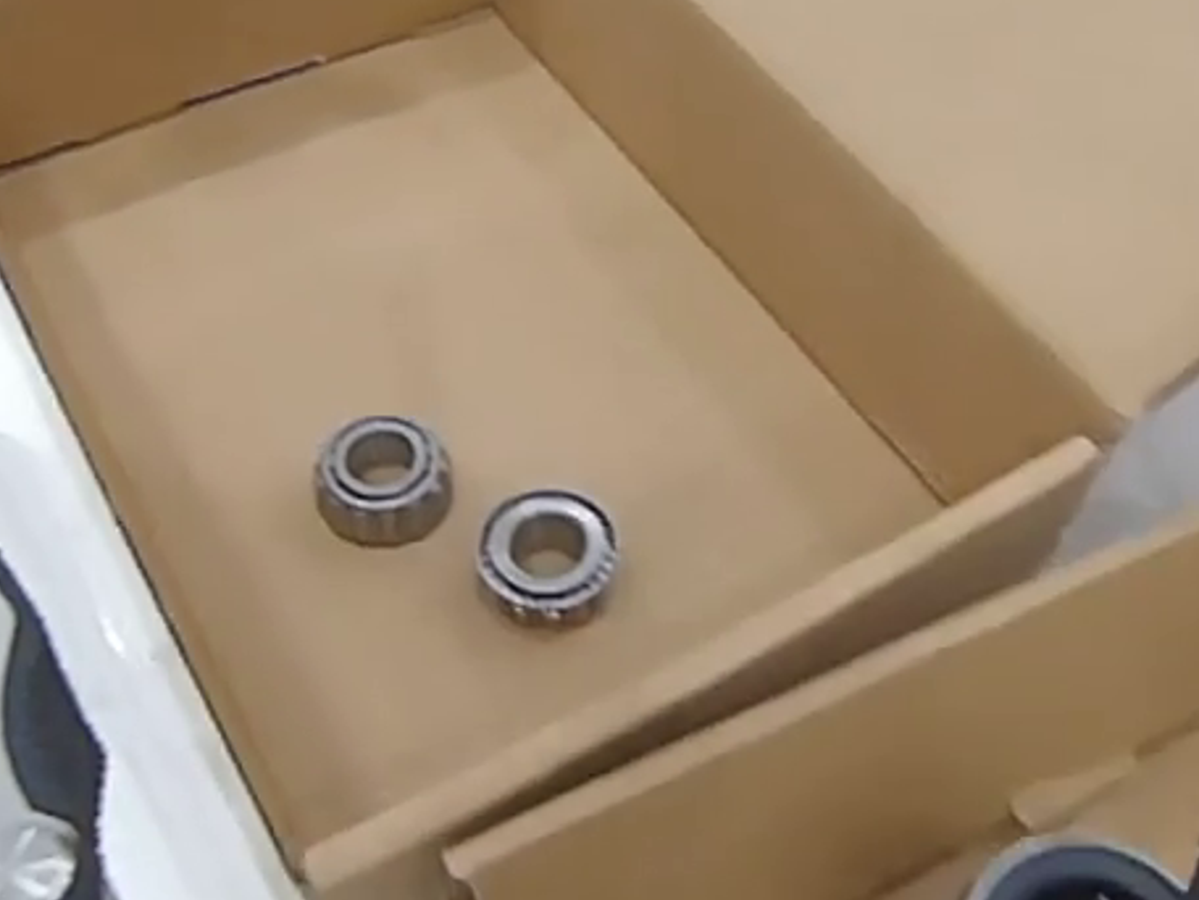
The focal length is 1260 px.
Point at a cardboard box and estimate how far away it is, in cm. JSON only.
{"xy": [953, 17], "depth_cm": 37.3}
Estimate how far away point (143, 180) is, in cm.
42.2
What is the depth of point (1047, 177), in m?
0.34
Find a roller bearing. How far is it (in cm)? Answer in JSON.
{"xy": [379, 480], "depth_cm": 35.5}
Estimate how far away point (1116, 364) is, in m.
0.31
